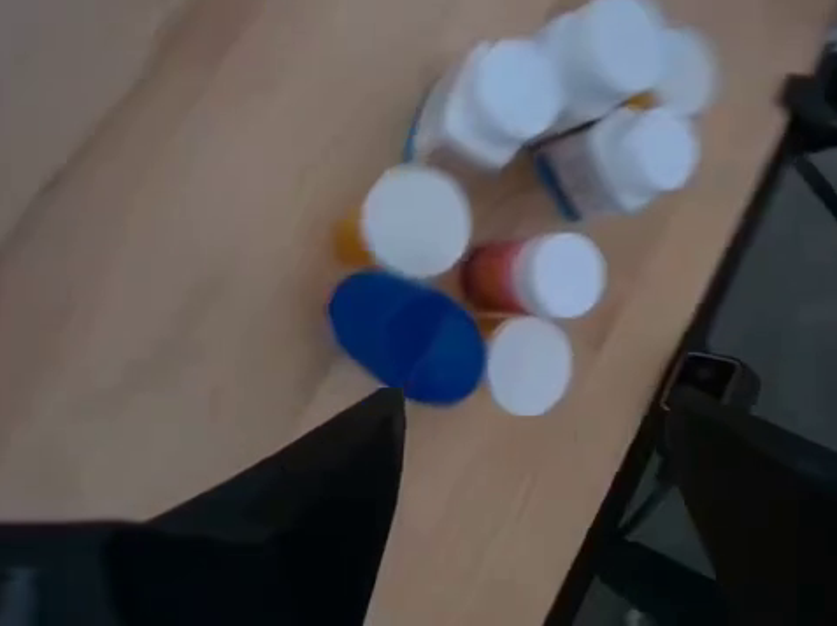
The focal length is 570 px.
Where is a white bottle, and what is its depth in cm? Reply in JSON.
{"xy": [625, 160], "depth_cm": 26.6}
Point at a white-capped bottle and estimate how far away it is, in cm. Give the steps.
Pixel: (602, 41)
Edge pixels: (557, 66), (659, 52)
Apparent size = √((659 − 557)² + (66 − 52)²) = 103 px
True size ≈ 4.5 cm
Distance = focal length × true size / apparent size = 570 × 4.5 / 103 = 24.9 cm
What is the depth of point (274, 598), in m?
0.054
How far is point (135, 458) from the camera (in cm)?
24.6
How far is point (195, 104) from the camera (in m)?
0.249
